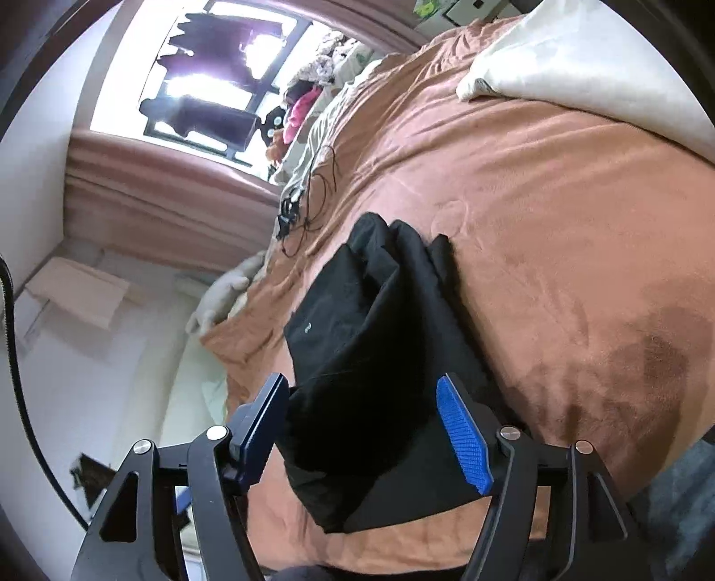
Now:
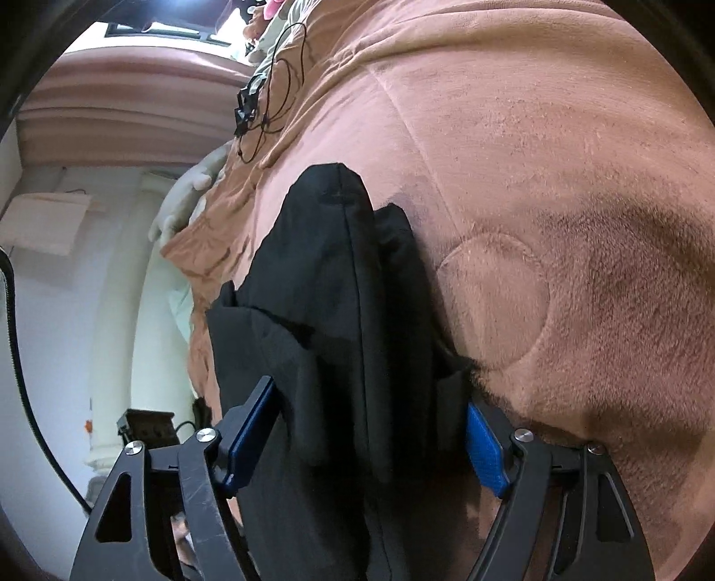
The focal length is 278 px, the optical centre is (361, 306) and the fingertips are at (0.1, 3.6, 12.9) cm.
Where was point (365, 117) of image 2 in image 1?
[390, 197]
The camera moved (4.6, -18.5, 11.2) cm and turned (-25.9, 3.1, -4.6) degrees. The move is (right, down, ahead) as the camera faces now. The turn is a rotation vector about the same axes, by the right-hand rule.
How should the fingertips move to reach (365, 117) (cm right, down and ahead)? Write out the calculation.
In image 1: (390, 197)
Lens distortion: too large to triangulate
Depth by eye ≈ 20.4 cm
Right of the camera ≈ 0.4 cm
Down from the camera ≈ -16.7 cm
Offset = (right, down, depth) − fingertips = (0.4, -16.7, 20.4) − (0.1, 3.6, 12.9) = (0.3, -20.3, 7.5) cm
Between the fingers? no
